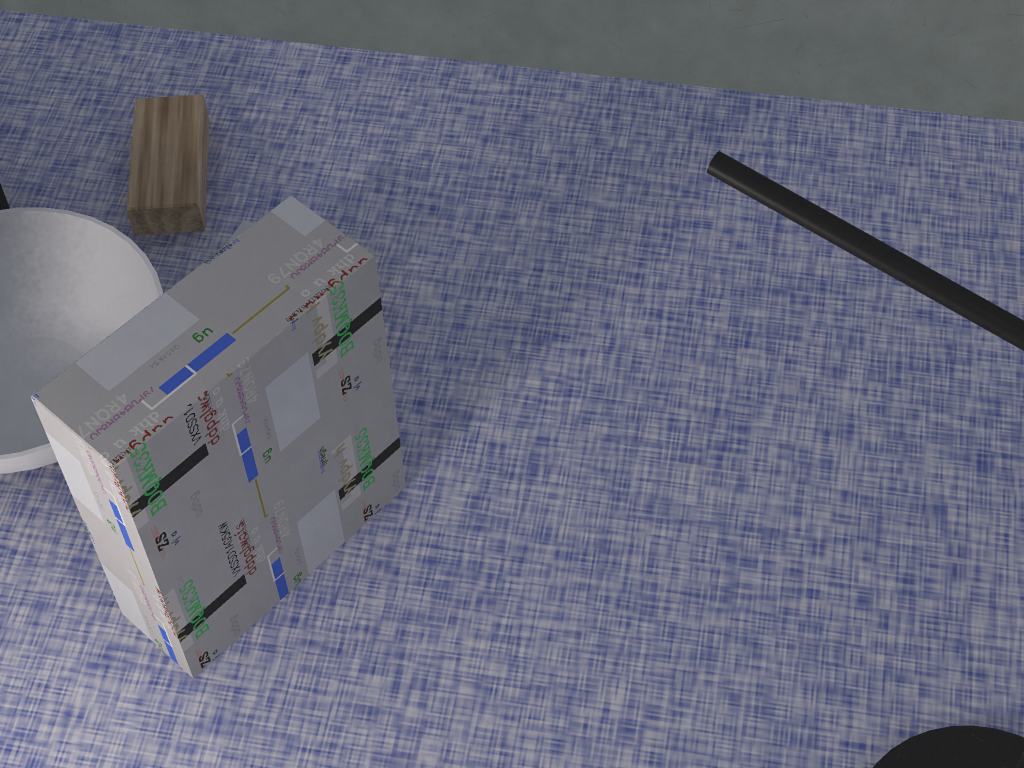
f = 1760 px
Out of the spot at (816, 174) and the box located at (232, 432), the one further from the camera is the spot at (816, 174).
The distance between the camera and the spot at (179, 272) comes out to 113.1 cm.
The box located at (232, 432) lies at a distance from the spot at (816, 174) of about 49.0 cm.
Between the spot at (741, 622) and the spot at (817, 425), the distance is 14.2 cm.
